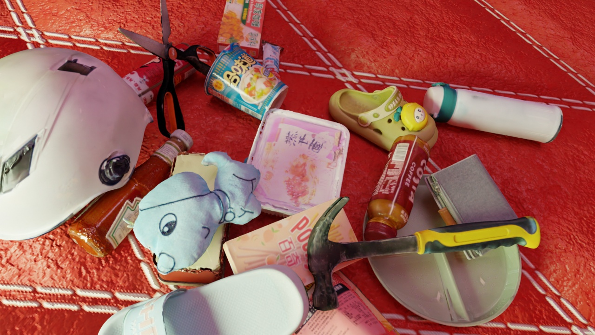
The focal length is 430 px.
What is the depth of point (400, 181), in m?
0.572
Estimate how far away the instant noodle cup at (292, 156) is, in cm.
62.8
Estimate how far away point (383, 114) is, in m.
0.661
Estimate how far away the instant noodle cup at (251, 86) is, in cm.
69.0
